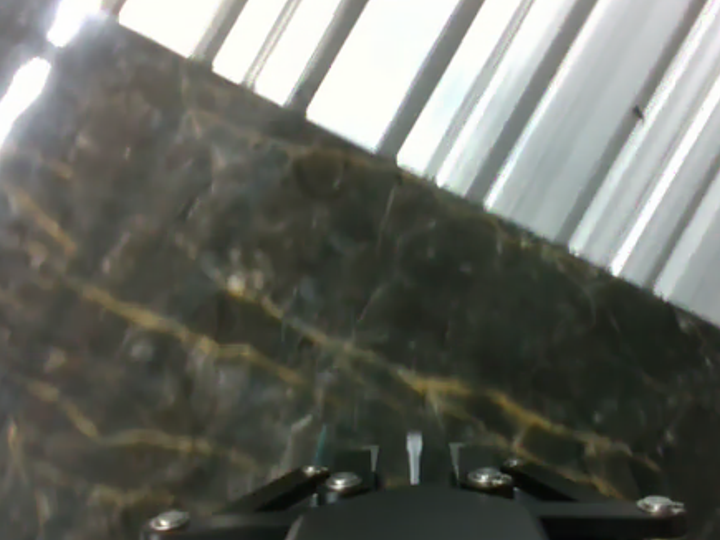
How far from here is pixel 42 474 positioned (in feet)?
0.991

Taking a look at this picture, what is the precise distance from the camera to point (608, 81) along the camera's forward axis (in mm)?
292

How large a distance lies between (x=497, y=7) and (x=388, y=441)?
17.7 centimetres

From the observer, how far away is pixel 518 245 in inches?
11.53

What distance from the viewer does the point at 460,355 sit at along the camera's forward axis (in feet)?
0.968

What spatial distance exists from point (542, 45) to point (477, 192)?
0.212ft

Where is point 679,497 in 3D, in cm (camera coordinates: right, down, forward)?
(12.8, 9.2, 29.4)

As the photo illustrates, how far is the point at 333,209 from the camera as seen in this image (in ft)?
0.967

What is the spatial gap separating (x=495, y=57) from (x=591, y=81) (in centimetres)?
4.0

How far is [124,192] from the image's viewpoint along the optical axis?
29.7cm

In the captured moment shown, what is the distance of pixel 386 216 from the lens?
29.4 centimetres

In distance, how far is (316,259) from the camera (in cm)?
29.6

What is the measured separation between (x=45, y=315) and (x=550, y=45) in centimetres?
22.3

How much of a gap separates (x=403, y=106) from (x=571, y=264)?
0.092 metres

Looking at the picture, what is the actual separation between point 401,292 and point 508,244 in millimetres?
47

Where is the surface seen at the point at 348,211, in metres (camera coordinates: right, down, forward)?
(-0.005, -0.023, 0.294)

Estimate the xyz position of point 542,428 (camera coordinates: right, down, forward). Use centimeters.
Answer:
(7.3, 6.3, 29.5)

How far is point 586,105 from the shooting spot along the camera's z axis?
11.53 inches
